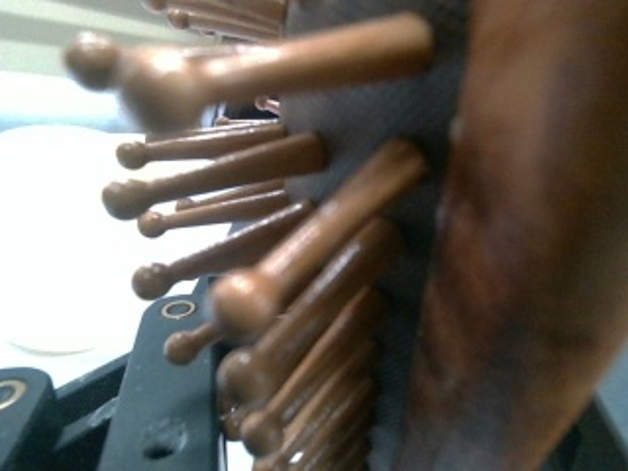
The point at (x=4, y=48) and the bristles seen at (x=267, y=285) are one hundred fifty-eight centimetres apart.
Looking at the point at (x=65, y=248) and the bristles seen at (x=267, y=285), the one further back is the point at (x=65, y=248).
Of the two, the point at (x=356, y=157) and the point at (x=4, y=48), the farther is the point at (x=4, y=48).
